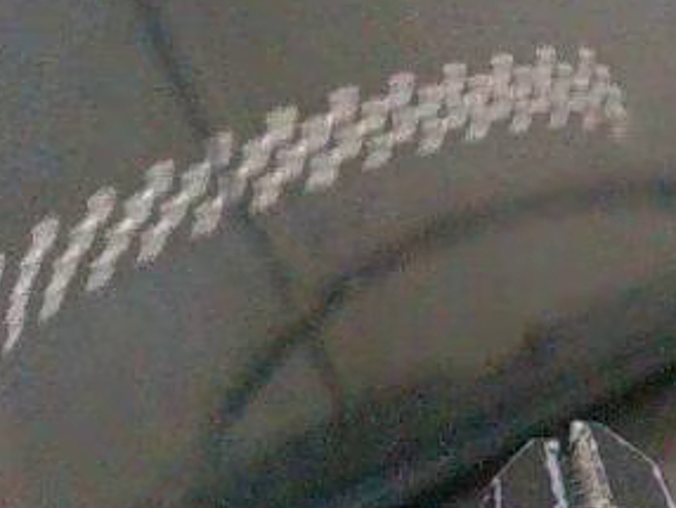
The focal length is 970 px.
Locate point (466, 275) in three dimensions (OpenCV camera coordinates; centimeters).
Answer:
(5.1, 0.9, 37.7)

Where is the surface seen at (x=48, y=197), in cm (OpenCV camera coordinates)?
(-9.2, -1.7, 32.1)

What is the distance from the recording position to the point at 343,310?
359 millimetres

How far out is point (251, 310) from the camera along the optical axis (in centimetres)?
34.6

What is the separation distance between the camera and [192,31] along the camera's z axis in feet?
1.109

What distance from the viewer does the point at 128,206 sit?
1.085ft

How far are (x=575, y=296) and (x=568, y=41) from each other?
10.5cm

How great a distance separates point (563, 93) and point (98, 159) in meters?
0.186

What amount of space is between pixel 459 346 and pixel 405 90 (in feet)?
0.330

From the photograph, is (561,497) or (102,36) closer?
(561,497)

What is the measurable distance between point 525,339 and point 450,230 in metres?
0.057

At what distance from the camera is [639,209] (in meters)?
0.407

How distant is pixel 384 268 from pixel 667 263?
0.450 feet

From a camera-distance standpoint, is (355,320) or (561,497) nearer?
(561,497)

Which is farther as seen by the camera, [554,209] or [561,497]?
[554,209]

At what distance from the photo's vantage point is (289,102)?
35.1 cm

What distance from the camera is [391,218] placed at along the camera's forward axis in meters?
0.364

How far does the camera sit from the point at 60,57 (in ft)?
1.063

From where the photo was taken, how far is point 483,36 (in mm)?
380

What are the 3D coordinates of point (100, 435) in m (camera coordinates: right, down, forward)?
(-0.079, 0.062, 0.328)

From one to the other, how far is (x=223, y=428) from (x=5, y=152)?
116 mm
